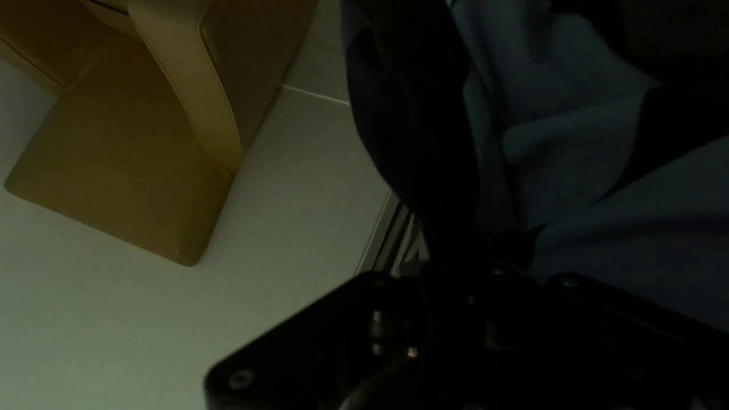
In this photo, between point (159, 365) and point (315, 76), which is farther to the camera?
point (315, 76)

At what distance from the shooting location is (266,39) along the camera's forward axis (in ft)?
2.830

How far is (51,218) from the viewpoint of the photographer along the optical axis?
1.139m

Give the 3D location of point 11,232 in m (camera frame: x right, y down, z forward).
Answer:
(-0.952, 0.070, 1.121)

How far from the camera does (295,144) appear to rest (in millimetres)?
1272

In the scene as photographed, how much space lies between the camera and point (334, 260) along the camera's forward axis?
116.2 cm

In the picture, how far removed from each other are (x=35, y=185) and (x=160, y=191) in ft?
1.059

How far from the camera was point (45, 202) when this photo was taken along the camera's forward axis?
1.077m

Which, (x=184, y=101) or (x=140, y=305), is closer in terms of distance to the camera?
(x=184, y=101)

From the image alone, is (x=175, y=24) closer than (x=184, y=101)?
Yes

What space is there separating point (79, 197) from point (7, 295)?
31.3 centimetres

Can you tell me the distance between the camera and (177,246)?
1.080 m

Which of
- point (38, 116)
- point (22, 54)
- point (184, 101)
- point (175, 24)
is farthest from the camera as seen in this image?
point (38, 116)

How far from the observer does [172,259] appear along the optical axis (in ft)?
3.558

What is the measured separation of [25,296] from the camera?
3.549 ft

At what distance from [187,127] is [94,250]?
1.358 feet

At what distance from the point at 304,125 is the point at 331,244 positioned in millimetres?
389

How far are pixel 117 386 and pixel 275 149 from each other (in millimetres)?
744

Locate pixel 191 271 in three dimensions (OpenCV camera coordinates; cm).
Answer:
(-47.1, 17.9, 112.9)

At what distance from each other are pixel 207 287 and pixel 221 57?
66.6cm

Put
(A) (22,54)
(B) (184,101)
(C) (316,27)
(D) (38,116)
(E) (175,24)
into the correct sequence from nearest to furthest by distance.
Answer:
(E) (175,24)
(B) (184,101)
(A) (22,54)
(D) (38,116)
(C) (316,27)

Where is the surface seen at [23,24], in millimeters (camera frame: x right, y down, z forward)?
(-798, -424, 975)

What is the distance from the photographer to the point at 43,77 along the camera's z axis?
42.08 inches
